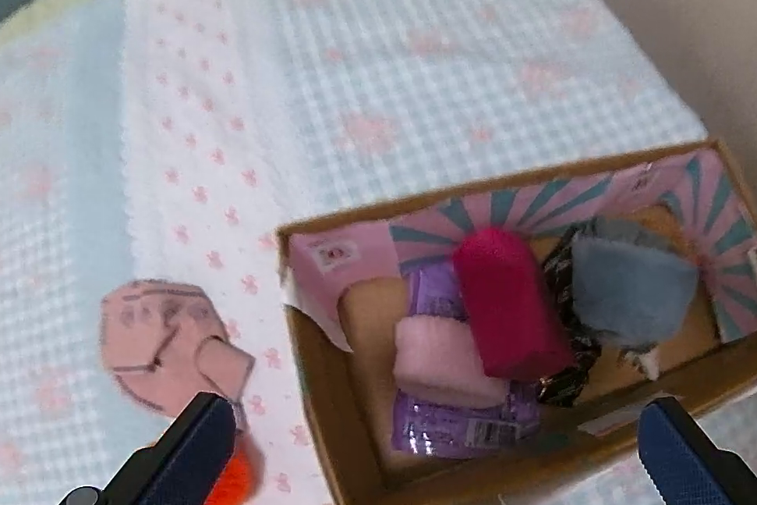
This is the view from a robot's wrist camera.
If objects in the photo were listed from top to bottom, which of the magenta roll at column 509, row 308 or the purple packet at column 454, row 425 would come earlier? Answer: The magenta roll.
Should a person facing the camera turn right to look at the grey-blue cloth at column 630, row 296? Answer: No.
